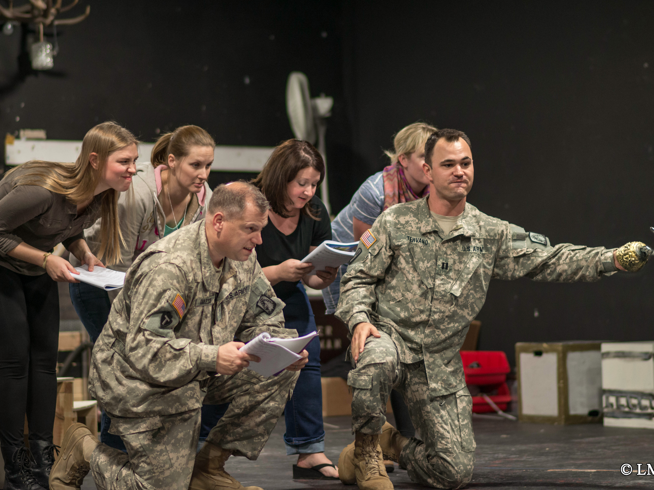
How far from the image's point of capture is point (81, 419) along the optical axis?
22.5 ft

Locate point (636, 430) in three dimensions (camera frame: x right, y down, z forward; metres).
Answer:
(1.67, 1.00, 8.47)

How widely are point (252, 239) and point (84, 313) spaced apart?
4.62 ft

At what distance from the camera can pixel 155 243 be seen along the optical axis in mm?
4644

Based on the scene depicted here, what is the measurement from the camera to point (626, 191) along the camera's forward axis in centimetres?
996

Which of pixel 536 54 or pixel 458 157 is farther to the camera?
pixel 536 54

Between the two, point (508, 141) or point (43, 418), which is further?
point (508, 141)

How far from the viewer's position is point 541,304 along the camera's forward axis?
11196mm

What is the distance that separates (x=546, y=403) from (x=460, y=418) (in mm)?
4265

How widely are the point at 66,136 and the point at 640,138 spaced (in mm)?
5020

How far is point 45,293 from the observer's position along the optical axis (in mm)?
5488

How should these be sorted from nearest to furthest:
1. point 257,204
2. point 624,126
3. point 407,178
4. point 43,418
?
point 257,204, point 43,418, point 407,178, point 624,126

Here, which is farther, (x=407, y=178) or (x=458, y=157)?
(x=407, y=178)

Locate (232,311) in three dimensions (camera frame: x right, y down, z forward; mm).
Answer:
(-290, 203, 4789)

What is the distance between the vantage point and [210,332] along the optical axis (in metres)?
4.73

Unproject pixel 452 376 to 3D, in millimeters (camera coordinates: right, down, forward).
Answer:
(438, 462, 5492)

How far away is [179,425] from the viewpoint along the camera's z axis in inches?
179

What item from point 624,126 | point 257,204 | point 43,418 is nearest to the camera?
point 257,204

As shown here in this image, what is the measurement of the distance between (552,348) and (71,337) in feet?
13.1

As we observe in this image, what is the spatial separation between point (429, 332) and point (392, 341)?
0.15m

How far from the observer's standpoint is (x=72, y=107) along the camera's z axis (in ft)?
42.0

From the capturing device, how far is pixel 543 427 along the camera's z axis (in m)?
9.15

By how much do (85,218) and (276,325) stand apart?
0.89 metres
